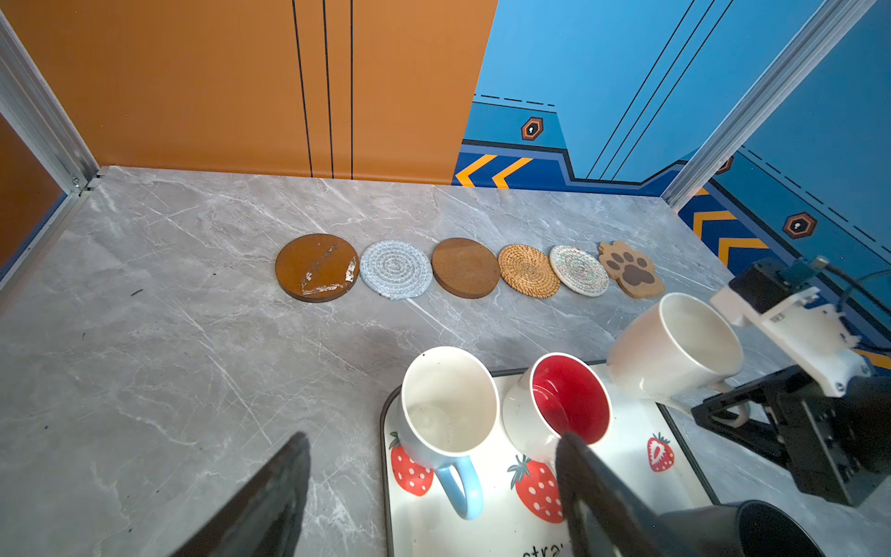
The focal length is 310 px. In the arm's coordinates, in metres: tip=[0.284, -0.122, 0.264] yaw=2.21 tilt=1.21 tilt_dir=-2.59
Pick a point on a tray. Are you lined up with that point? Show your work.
Tray: at (425, 528)
Where the gripper would land if it went straight down: (371, 535)
Gap right in the image ≈ 0.048 m
Gap up in the image ≈ 0.004 m
Image right, in the arm's axes = (cos(yaw), sin(yaw)) = (cos(2.21), sin(2.21)) = (-0.597, 0.803)
Image up, in the arm's axes = (-sin(yaw), cos(yaw)) = (-0.803, -0.597)
Move = gap right * image right + gap up * image up = 0.048 * (-0.597, 0.803) + 0.004 * (-0.803, -0.597) = (-0.032, 0.036) m
Goal = tip + move = (0.284, -0.122) + (-0.032, 0.036) = (0.252, -0.086) m
Distance to move = sqrt((-0.032)^2 + 0.036^2) = 0.048 m
Lined up (within 0.02 m)? 0.048 >= 0.02, so no
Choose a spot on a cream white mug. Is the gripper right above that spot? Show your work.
Cream white mug: at (675, 352)
Where the gripper would land if it went straight down: (371, 535)
Gap right in the image ≈ 0.245 m
Gap up in the image ≈ 0.110 m
Image right, in the arm's axes = (cos(yaw), sin(yaw)) = (cos(2.21), sin(2.21)) = (-0.597, 0.803)
Image up, in the arm's axes = (-sin(yaw), cos(yaw)) = (-0.803, -0.597)
Move = gap right * image right + gap up * image up = 0.245 * (-0.597, 0.803) + 0.110 * (-0.803, -0.597) = (-0.235, 0.131) m
Goal = tip + move = (0.284, -0.122) + (-0.235, 0.131) = (0.049, 0.009) m
Distance to move = sqrt((-0.235)^2 + 0.131^2) = 0.269 m
Lined up (within 0.02 m)? 0.269 >= 0.02, so no
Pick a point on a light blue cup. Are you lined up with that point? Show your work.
Light blue cup: at (447, 418)
Where the gripper would land if it went straight down: (371, 535)
Gap right in the image ≈ 0.068 m
Gap up in the image ≈ 0.091 m
Image right, in the arm's axes = (cos(yaw), sin(yaw)) = (cos(2.21), sin(2.21)) = (-0.597, 0.803)
Image up, in the arm's axes = (-sin(yaw), cos(yaw)) = (-0.803, -0.597)
Move = gap right * image right + gap up * image up = 0.068 * (-0.597, 0.803) + 0.091 * (-0.803, -0.597) = (-0.114, 0.000) m
Goal = tip + move = (0.284, -0.122) + (-0.114, 0.000) = (0.170, -0.122) m
Distance to move = sqrt((-0.114)^2 + 0.000^2) = 0.114 m
Lined up (within 0.02 m)? 0.114 >= 0.02, so no
